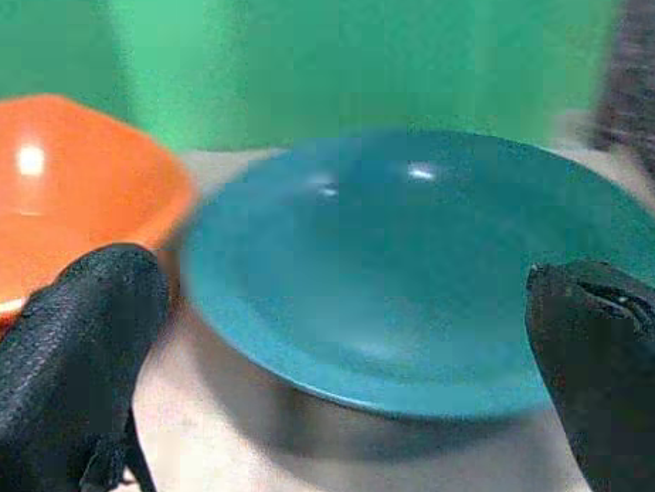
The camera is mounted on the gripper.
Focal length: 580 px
**How far is point (590,457) to point (641,237) (millimeters)? Reply in plain English.**
In the real scene, point (590,457) and point (641,237) are separated by 215 millimetres, point to point.

**Tell me how much more distant point (238,9) is than point (641,237). Answer in millimeters. Reply in plain English.**
The depth gap between point (641,237) and the farther point (238,9) is 108 millimetres.

**What depth does the camera see point (304,491) at (millimeters)? Reply in plain English.**
From the lens, point (304,491) is about 206 millimetres away.

**Is point (404,37) out past 280 millimetres from the camera?**
Yes

**Along the viewing direction, how far away is point (590,457) (millimeters)? Reply in plain English.**
Along the camera's viewing axis, point (590,457) is 83 millimetres out.

